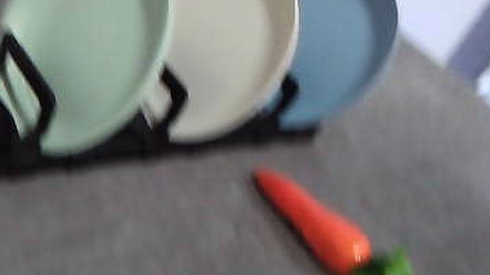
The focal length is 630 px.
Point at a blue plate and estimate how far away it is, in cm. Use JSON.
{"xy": [345, 2], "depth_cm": 67.2}
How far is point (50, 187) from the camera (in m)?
0.53
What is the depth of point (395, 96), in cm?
88.3
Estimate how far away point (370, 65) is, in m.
0.64
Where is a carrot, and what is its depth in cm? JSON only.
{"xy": [337, 241], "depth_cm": 54.7}
